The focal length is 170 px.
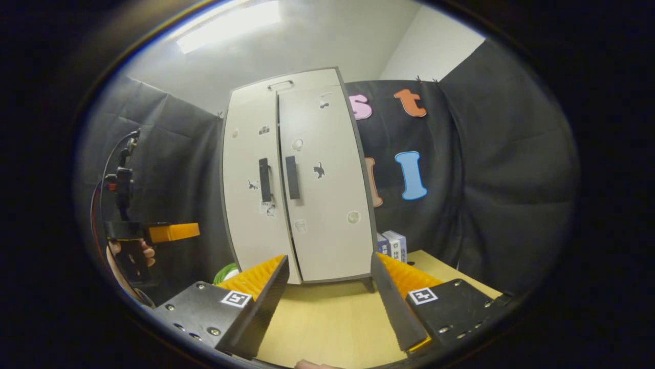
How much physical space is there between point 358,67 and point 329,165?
2.28 metres

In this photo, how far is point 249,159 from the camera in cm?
50.4

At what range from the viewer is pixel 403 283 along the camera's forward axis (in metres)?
0.09

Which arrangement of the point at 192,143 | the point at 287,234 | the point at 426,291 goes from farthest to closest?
the point at 192,143 → the point at 287,234 → the point at 426,291

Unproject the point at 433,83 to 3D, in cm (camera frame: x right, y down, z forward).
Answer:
(84.0, -95.9, 85.4)

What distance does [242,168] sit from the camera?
0.51 metres

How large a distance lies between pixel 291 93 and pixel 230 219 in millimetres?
592

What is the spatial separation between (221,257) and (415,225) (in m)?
1.22

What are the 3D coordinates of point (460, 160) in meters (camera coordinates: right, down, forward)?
(0.860, -0.209, 0.803)

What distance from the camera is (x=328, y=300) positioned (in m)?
0.49

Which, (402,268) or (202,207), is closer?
(402,268)

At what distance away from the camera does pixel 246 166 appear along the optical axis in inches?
19.83

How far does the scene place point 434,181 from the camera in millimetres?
830

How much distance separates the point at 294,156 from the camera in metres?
0.51

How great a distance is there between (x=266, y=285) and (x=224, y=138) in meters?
0.64

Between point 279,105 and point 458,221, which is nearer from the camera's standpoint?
point 279,105

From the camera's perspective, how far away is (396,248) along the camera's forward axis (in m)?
0.50
